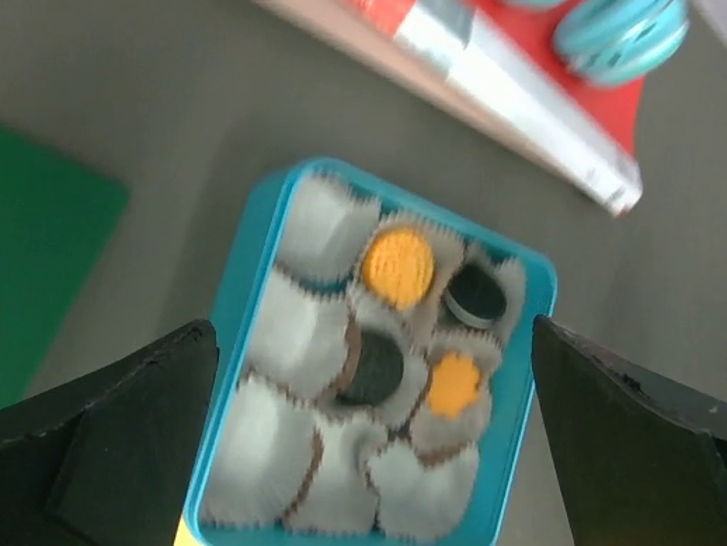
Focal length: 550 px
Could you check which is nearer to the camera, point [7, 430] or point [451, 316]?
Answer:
point [7, 430]
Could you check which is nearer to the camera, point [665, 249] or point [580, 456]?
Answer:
point [580, 456]
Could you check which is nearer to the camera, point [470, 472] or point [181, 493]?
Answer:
point [181, 493]
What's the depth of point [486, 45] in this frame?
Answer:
34 cm
